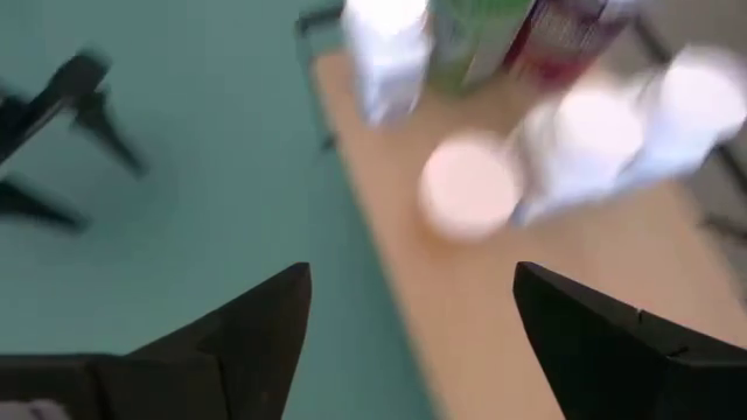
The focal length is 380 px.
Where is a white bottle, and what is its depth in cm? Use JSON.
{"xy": [385, 23], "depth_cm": 17.4}
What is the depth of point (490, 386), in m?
0.208
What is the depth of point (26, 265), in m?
0.357
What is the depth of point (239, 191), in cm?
38.2
